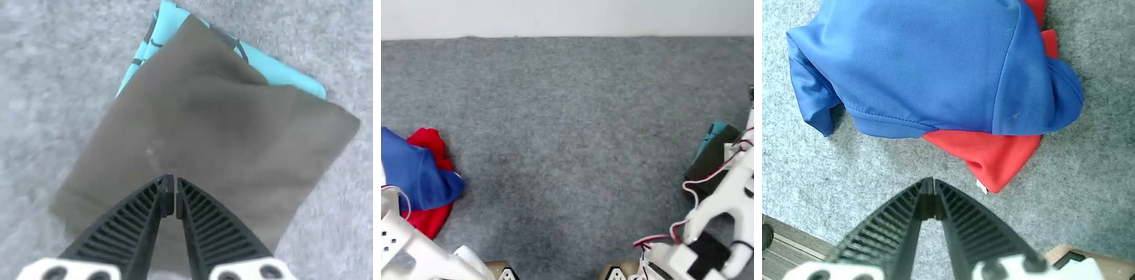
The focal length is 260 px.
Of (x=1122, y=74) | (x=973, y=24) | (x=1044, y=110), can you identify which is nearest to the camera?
(x=973, y=24)

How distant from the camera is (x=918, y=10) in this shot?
18.9cm

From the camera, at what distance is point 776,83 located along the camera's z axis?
1.154 feet

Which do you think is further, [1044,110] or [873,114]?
[873,114]

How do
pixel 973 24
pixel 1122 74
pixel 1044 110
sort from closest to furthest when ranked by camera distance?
1. pixel 973 24
2. pixel 1044 110
3. pixel 1122 74

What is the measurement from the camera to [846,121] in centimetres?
31.8

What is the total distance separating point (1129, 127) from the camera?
0.225 m

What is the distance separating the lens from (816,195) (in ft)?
1.100

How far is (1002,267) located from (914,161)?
0.227 meters

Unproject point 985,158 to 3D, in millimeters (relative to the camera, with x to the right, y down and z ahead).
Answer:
(34, 16, 236)

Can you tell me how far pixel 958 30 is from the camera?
18.4 centimetres

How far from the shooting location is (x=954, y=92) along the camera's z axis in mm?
202

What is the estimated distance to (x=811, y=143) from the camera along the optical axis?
335mm

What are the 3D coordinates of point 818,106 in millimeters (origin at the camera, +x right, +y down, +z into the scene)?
(-137, -36, 279)

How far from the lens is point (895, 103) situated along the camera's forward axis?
0.728 feet

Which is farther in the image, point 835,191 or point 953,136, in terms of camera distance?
point 835,191

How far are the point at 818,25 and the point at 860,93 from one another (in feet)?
0.292

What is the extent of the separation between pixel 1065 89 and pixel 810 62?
0.244 metres

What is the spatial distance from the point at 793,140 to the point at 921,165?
185 millimetres

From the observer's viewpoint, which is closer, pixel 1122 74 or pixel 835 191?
pixel 1122 74

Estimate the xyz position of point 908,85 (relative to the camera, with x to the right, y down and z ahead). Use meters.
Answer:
(-0.031, -0.043, 0.209)

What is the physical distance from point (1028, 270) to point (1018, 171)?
17.5 centimetres

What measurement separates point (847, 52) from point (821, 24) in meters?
0.067
